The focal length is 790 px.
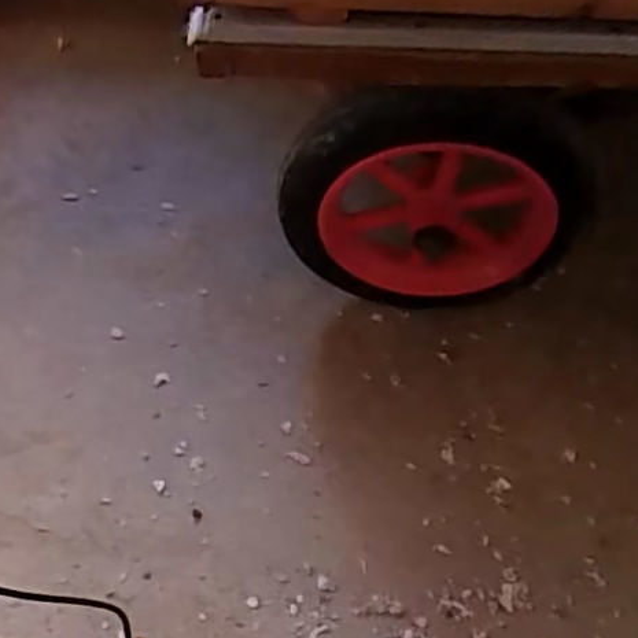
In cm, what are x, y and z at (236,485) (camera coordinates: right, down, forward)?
(-7.8, 15.8, 74.3)

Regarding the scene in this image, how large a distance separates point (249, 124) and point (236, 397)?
378 millimetres

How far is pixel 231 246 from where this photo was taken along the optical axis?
2.949 feet

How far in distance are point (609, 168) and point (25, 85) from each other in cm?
71.2

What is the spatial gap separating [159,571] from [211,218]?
0.406 metres

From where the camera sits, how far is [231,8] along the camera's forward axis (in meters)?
0.490

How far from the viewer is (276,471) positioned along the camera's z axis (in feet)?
2.460

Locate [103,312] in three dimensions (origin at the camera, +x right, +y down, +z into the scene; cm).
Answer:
(-23.2, -0.7, 84.6)

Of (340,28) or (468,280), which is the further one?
(468,280)

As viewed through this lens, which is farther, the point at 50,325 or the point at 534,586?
the point at 50,325

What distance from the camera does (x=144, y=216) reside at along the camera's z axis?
0.918 metres

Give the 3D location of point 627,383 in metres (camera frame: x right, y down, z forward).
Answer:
(0.316, 0.067, 0.811)

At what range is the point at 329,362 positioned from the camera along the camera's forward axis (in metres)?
0.811

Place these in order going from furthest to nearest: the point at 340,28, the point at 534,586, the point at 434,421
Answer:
the point at 434,421 > the point at 534,586 > the point at 340,28

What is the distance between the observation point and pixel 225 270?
88.2 cm

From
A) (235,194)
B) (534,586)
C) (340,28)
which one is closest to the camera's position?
(340,28)

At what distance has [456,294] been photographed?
0.798m

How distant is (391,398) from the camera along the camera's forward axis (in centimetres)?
79.5

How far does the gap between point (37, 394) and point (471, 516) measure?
442 mm

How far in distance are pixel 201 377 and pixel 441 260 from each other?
270 millimetres

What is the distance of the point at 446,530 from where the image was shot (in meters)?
0.722

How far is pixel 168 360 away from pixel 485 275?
0.333 meters
